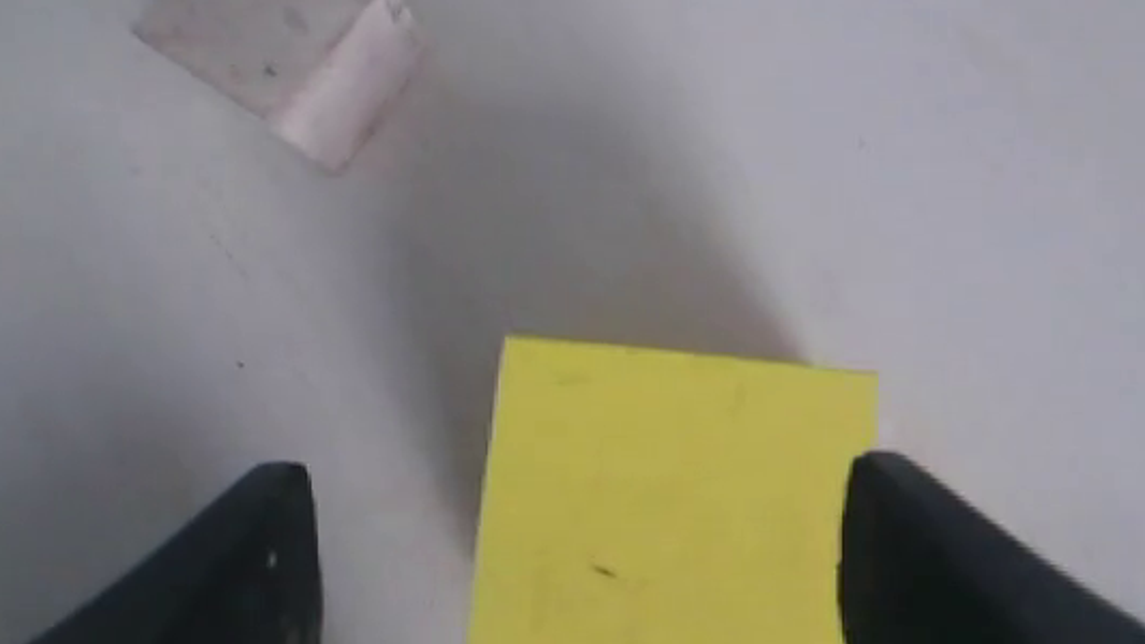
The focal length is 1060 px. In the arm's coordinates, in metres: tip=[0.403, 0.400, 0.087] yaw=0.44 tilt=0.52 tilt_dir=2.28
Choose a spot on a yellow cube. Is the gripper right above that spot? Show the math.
Yellow cube: pixel (669, 550)
Spot straight below the gripper: (616, 497)
Error right in the image ≈ 0.008 m
Error up in the image ≈ -0.008 m
Image right, in the arm's axes = (cos(yaw), sin(yaw)) = (cos(0.44), sin(0.44)) = (0.905, 0.426)
Image up, in the arm's axes = (-sin(yaw), cos(yaw)) = (-0.426, 0.905)
Move = error right * image right + error up * image up = 0.008 * (0.905, 0.426) + (-0.008) * (-0.426, 0.905) = (0.011, -0.004) m
Target = tip + move = (0.403, 0.400) + (0.011, -0.004) = (0.414, 0.396) m
Distance to move = sqrt(0.011^2 + (-0.004)^2) = 0.012 m
Lined up (within 0.02 m)? 0.012 < 0.02, so yes
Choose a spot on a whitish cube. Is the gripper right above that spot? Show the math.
Whitish cube: pixel (280, 28)
Spot straight below the gripper: (616, 497)
Error right in the image ≈ -0.074 m
Error up in the image ≈ 0.091 m
Image right, in the arm's axes = (cos(yaw), sin(yaw)) = (cos(0.44), sin(0.44)) = (0.905, 0.426)
Image up, in the arm's axes = (-sin(yaw), cos(yaw)) = (-0.426, 0.905)
Move = error right * image right + error up * image up = -0.074 * (0.905, 0.426) + 0.091 * (-0.426, 0.905) = (-0.106, 0.051) m
Target = tip + move = (0.403, 0.400) + (-0.106, 0.051) = (0.297, 0.451) m
Distance to move = sqrt((-0.106)^2 + 0.051^2) = 0.118 m
Lined up (within 0.02 m)? 0.118 >= 0.02, so no
